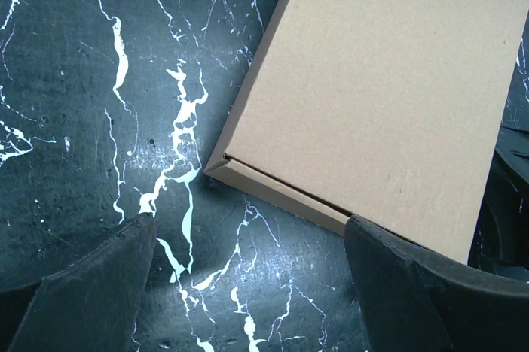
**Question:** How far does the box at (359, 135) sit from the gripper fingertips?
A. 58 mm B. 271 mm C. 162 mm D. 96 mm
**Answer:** D

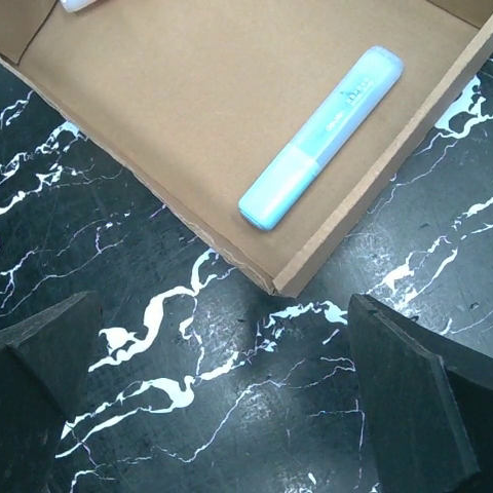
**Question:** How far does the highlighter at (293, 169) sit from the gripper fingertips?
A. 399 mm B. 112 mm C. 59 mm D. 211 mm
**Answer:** B

